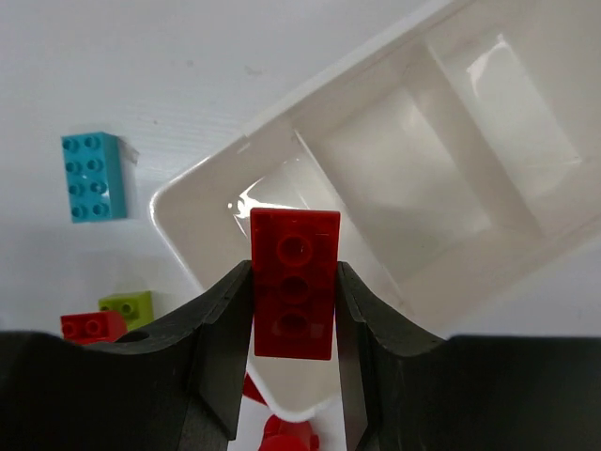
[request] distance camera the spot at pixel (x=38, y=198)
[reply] 0.285 m
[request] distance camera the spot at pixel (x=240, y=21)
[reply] 0.270 m
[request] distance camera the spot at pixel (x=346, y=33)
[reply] 0.267 m
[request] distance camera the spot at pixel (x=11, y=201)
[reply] 0.286 m
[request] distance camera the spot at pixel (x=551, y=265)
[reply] 0.178 m
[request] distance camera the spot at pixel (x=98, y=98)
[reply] 0.279 m
